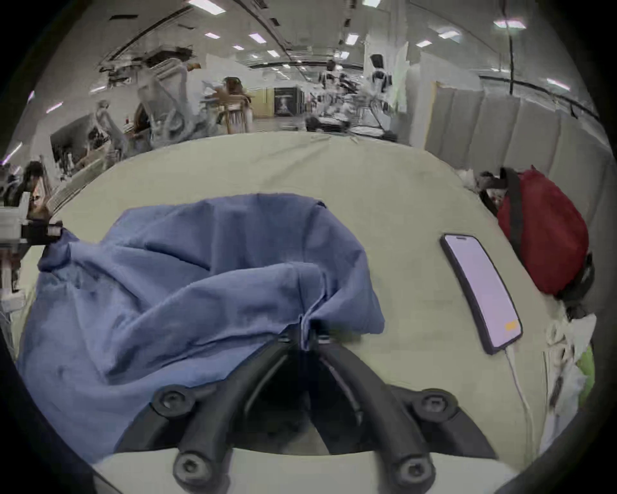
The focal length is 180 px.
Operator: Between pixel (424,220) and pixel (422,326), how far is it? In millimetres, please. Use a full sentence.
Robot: The 3D distance between pixel (422,326) and pixel (424,220) comes to 170mm.
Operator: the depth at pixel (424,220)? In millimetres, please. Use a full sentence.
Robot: Measured from the camera, pixel (424,220) is 233mm away.
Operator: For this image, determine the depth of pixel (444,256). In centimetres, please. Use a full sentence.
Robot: From where the picture was taken, pixel (444,256) is about 18cm away.
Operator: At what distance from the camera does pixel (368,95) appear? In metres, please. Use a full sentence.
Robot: In this image, the depth of pixel (368,95) is roughly 1.82m.
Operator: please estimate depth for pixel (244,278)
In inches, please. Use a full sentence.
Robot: From where the picture was taken, pixel (244,278) is about 4in away.
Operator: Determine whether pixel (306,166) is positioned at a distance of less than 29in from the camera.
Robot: Yes.
